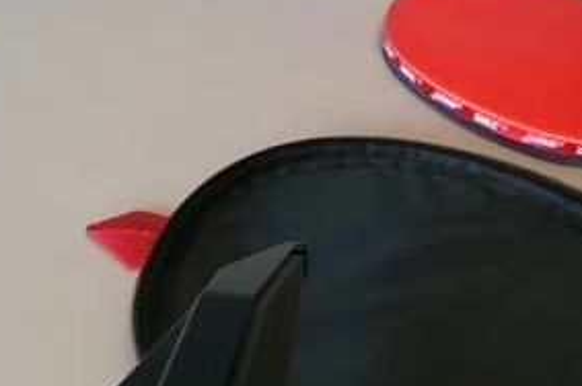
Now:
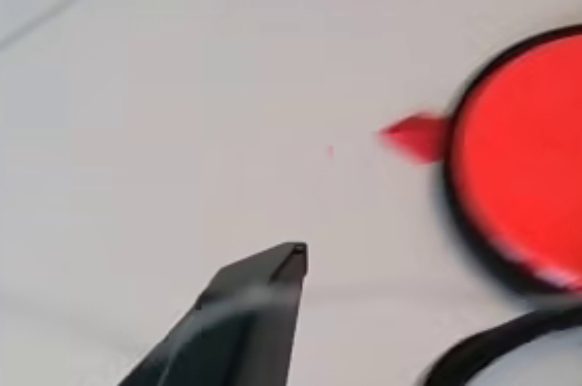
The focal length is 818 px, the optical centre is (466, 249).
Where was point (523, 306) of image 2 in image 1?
out of view
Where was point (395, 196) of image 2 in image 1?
[89, 308]
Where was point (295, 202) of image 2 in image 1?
out of view
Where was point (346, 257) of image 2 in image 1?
out of view
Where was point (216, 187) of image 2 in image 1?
out of view
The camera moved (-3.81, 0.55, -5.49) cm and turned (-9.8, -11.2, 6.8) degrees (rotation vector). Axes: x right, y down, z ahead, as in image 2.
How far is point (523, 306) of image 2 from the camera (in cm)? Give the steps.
Same point in image 1: out of view, so can't triangulate
Estimated depth ≈ 29.4 cm
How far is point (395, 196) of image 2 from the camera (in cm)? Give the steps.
Same point in image 1: (89, 308)
Lens distortion: small
Corrected for the turn = (89, 308) rotated by (9.8, 11.2, -6.8) degrees = (270, 201)
Parallax in x = 270 - 395 = -125 px
Pixels from centre = 270 - 466 = -196 px
Depth = (focal length * move right - pixels from centre * move ahead) / parallax = (818 * (-3.81) - (-196) * (-5.49)) / (-125) = (-3116.58 - 1076.04) / (-125) = -4192.62 / (-125) = 33.5 cm
